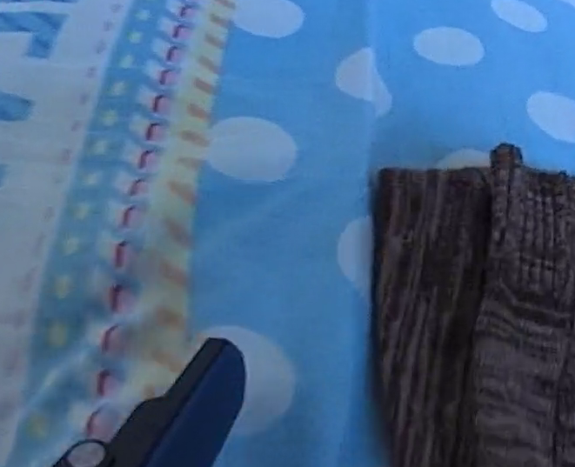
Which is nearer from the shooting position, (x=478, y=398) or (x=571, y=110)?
(x=478, y=398)

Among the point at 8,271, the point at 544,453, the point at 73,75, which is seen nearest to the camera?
the point at 544,453

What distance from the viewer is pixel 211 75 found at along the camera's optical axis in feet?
0.604

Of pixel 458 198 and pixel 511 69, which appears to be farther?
pixel 511 69

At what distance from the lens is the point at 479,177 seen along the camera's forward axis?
0.147 m

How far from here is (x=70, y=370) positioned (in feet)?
0.415

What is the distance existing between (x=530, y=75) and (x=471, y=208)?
10.5 cm

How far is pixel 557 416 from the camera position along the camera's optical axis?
0.387ft

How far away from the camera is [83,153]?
0.163m

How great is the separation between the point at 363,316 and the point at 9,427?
100 millimetres

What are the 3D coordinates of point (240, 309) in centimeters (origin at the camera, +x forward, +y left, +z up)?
(13.9, 1.3, -2.0)

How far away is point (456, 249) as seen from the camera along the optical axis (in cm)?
13.9

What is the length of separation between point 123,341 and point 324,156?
0.084 metres

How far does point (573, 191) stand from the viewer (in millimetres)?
163

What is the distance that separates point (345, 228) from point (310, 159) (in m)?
0.027

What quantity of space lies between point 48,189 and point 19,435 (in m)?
0.074

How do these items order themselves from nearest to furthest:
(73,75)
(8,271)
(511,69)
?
(8,271) < (73,75) < (511,69)

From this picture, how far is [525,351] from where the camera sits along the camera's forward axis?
0.126m

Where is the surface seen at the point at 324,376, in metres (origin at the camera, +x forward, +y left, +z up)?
(0.131, -0.008, -0.036)

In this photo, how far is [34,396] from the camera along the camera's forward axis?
0.400ft

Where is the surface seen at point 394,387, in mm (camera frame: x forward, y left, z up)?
(128, -26, -39)

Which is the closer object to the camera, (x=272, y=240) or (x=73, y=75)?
(x=272, y=240)

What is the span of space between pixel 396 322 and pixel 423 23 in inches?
5.67
